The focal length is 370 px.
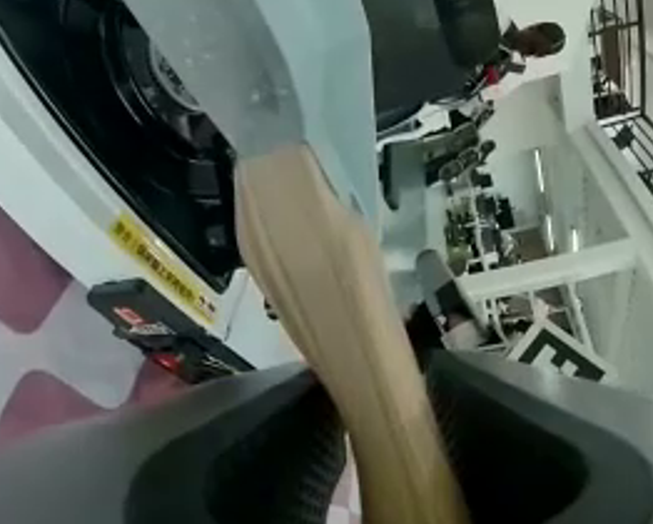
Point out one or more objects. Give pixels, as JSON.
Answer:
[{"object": "pan", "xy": [257, 6]}, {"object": "handle", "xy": [347, 348]}]

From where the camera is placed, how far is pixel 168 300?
19.4cm

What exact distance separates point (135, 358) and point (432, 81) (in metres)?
1.156

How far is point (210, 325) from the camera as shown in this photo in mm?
214

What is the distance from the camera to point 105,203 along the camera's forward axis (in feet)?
0.547

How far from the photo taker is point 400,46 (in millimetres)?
1007

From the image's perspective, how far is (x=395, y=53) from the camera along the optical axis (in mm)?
1028

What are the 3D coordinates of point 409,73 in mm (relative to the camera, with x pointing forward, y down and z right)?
(1072, -597, 257)

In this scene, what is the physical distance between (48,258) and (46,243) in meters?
0.025

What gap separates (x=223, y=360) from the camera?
0.762ft

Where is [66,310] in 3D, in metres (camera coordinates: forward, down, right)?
(0.212, 0.034, -0.155)

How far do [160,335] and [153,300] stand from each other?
35 mm

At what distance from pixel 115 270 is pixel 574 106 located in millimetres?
5987

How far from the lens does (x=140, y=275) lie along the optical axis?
0.185m

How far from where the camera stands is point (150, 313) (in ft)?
0.657
